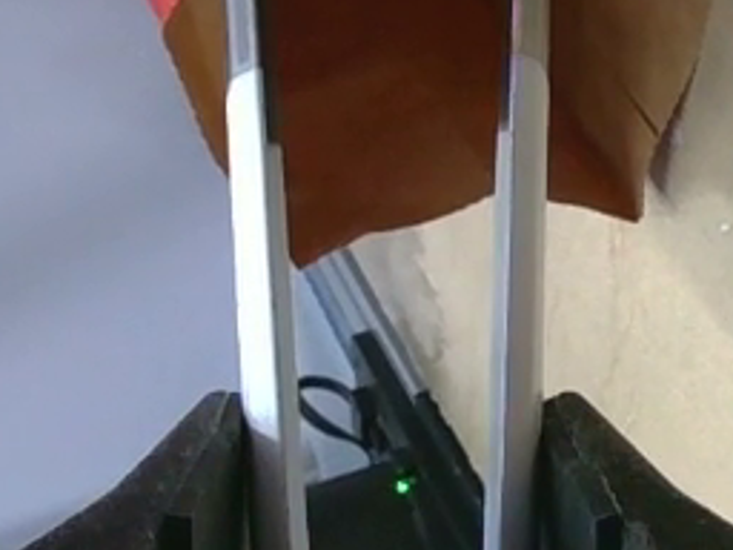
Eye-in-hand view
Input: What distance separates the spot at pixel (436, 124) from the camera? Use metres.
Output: 0.285 metres.
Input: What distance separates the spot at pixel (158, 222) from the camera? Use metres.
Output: 0.760 metres.
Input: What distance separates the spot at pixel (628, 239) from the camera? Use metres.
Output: 0.282 metres.
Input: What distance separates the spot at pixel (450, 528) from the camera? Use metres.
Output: 0.500 metres.
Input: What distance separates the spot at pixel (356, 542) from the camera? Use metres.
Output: 0.505 metres.
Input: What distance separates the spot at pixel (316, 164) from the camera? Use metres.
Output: 0.267 metres.
